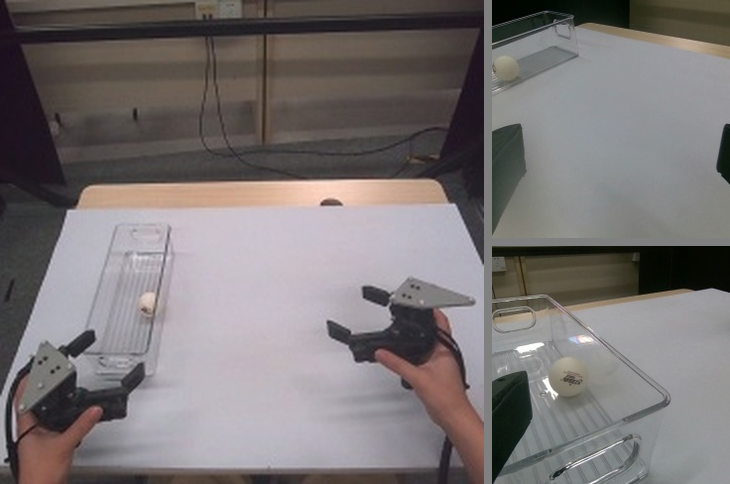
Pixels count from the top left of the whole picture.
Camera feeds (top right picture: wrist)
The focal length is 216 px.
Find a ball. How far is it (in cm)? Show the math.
Pixel: (506, 67)
Opposite edges: (494, 74), (517, 62)
Size in pixels = sqrt((517 - 494)^2 + (74 - 62)^2) = 26 px
Real size ≈ 3.8 cm
Distance from the camera = focal length * real size / size in pixels = 216 * 3.8 / 26 = 31.6 cm
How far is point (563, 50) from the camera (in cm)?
38.8
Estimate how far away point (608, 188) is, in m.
0.185
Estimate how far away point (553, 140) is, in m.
0.241
